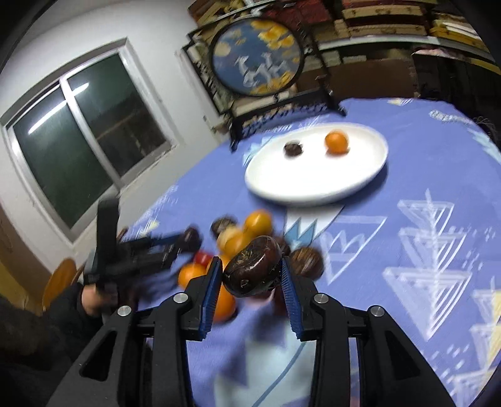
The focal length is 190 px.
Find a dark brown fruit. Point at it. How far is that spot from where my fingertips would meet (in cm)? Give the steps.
Where the fingertips would meet: pixel (253, 266), depth ≈ 12.9 cm
Dark brown fruit: pixel (253, 273), depth ≈ 11.0 cm
Ahead = object depth - fingertip depth = 11.0 - 12.9 = -1.9 cm
Right of the fingertips ≈ 0.0 cm
Down from the fingertips ≈ -0.1 cm
Straight-line distance = √(ahead² + right² + down²) = √((-1.9)² + 0.0² + (-0.1)²) = 1.9 cm
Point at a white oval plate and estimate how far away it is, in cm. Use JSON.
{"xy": [313, 177], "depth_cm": 30.3}
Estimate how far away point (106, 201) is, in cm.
17.7
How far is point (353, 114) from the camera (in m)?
0.47
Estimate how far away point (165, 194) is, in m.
0.53
